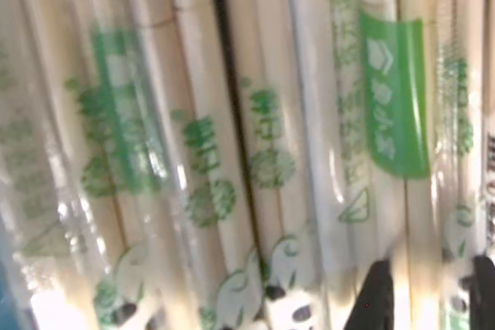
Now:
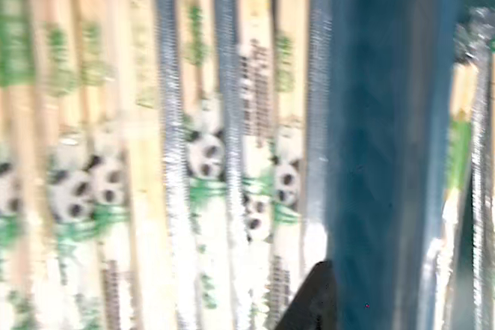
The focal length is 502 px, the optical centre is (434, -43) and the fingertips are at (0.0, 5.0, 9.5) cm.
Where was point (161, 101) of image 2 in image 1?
[384, 209]
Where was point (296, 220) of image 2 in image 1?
out of view
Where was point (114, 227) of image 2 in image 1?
out of view
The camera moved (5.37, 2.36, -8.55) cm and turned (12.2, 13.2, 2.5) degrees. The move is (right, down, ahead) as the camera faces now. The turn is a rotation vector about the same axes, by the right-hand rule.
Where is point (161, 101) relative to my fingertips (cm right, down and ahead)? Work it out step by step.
Same point in image 1: (384, 209)
Lens distortion: small
Corrected for the turn = (384, 209) rotated by (-12.2, -13.2, -2.5) degrees = (261, 387)
Shift in y = 387 - 101 = 286 px
Pixels from centre = 387 - (-43) = 430 px
Depth = (focal length × move down - pixels from centre × move ahead) / shift = (502 × 2.36 - 430 × (-8.55)) / 286 = (1184.72 - (-3676.5)) / 286 = 4861.22 / 286 = 17.0 cm
Right of the camera ≈ -9.2 cm
Down from the camera ≈ 4.5 cm
From the fingertips = (right, down, depth) - fingertips = (-9.2, 4.5, 17.0) - (0.0, 5.0, 9.5) = (-9.2, -0.5, 7.5) cm
Is that point where the fingertips would close? no
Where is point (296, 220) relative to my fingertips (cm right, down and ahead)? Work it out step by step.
Same point in image 1: out of view, so can't triangulate
Depth by eye ≈ 18.9 cm
Right of the camera ≈ -5.2 cm
Down from the camera ≈ 9.2 cm
From the fingertips = (right, down, depth) - fingertips = (-5.2, 9.2, 18.9) - (0.0, 5.0, 9.5) = (-5.2, 4.2, 9.4) cm
Is that point where the fingertips would close? no
